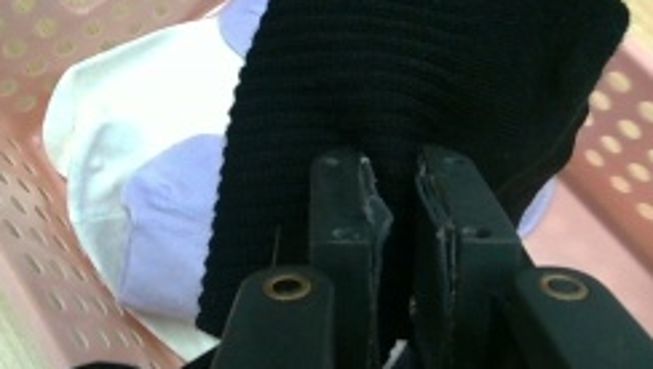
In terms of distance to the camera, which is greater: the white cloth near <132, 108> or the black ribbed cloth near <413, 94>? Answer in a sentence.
From the camera's viewpoint, the farther of the white cloth near <132, 108> and the black ribbed cloth near <413, 94> is the white cloth.

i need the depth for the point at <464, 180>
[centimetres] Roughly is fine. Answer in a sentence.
The camera sees the point at <464, 180> at a depth of 9 centimetres.

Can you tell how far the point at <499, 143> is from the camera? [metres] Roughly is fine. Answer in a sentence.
The distance between the lens and the point at <499, 143> is 0.12 metres.

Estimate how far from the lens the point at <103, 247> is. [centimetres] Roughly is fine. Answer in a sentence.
The camera is separated from the point at <103, 247> by 24 centimetres.

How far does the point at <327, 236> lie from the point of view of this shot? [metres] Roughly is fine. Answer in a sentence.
Along the camera's viewing axis, the point at <327, 236> is 0.08 metres out.

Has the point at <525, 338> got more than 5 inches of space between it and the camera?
no

